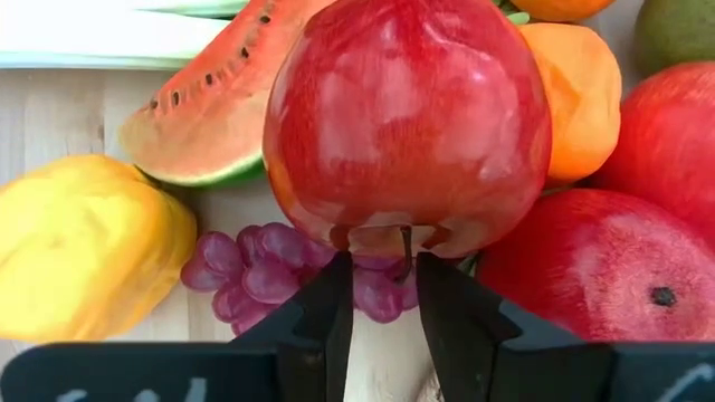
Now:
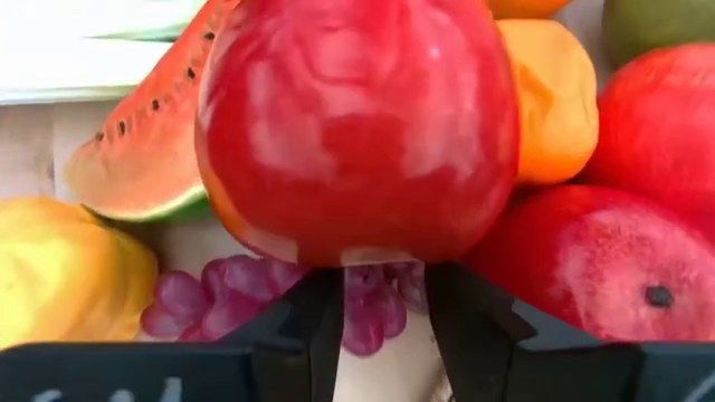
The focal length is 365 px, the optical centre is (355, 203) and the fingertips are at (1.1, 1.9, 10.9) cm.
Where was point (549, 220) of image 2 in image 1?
[566, 222]
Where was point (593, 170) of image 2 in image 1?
[610, 171]
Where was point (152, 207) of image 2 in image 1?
[199, 173]
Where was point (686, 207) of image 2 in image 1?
[692, 216]
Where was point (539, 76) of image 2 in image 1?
[568, 78]
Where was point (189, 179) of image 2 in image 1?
[237, 151]
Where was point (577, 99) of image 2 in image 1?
[602, 102]
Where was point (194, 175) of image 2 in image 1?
[243, 148]
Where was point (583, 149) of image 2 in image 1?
[603, 148]
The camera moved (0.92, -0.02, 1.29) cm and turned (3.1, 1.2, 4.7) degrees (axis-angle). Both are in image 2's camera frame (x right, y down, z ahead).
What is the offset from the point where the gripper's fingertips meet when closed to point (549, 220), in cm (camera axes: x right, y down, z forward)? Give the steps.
Match in image 1: (566, 222)
Lens distortion: small
Corrected for the turn = (566, 222) rotated by (-3.1, -1.2, -4.7) degrees = (558, 225)
Parallax in x = 558 - 549 = 9 px, too small to triangulate
Estimated depth ≈ 11.2 cm
Right of the camera = (x - centre x) * depth / focal length = (549 - 355) * 11.2 / 365 = 6.0 cm
Down from the camera = (y - centre y) * depth / focal length = (220 - 203) * 11.2 / 365 = 0.5 cm
Offset = (right, down, depth) - fingertips = (6.0, 0.5, 11.2) - (1.1, 1.9, 10.9) = (4.9, -1.4, 0.3) cm
If I closed now, would that point be between the fingertips? maybe
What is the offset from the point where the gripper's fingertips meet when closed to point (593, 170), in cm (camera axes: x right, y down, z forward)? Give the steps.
Match in image 1: (610, 171)
Lens distortion: small
Corrected for the turn = (610, 171) rotated by (-3.1, -1.2, -4.7) degrees = (595, 171)
Parallax in x = 595 - 593 = 2 px, too small to triangulate
Estimated depth ≈ 13.3 cm
Right of the camera = (x - centre x) * depth / focal length = (593 - 355) * 13.3 / 365 = 8.7 cm
Down from the camera = (y - centre y) * depth / focal length = (170 - 203) * 13.3 / 365 = -1.2 cm
Offset = (right, down, depth) - fingertips = (8.7, -1.2, 13.3) - (1.1, 1.9, 10.9) = (7.6, -3.1, 2.4) cm
If I closed now, would that point be between the fingertips? no
